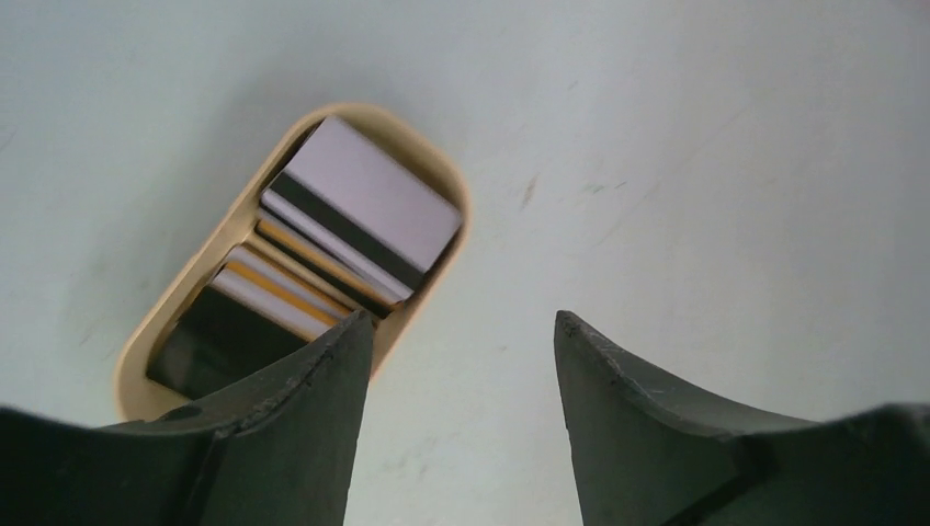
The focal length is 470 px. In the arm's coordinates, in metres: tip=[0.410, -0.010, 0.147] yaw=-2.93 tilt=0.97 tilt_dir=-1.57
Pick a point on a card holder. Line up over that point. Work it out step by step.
Card holder: pixel (146, 399)
Going straight down, the gripper lands at: (410, 309)
Gap right in the picture ≈ -0.125 m
Gap up in the picture ≈ -0.043 m
Picture right, in the arm's axes = (cos(yaw), sin(yaw)) = (cos(-2.93), sin(-2.93)) = (-0.978, -0.210)
Picture up, in the arm's axes = (-sin(yaw), cos(yaw)) = (0.210, -0.978)
Move = gap right · picture right + gap up · picture up = -0.125 · (-0.978, -0.210) + (-0.043) · (0.210, -0.978) = (0.113, 0.068) m
New position = tip + move = (0.410, -0.010) + (0.113, 0.068) = (0.523, 0.058) m
Length of the move = √(0.113² + 0.068²) = 0.132 m
Lined up before moving (within 0.02 m)? 0.132 ≥ 0.02, so no
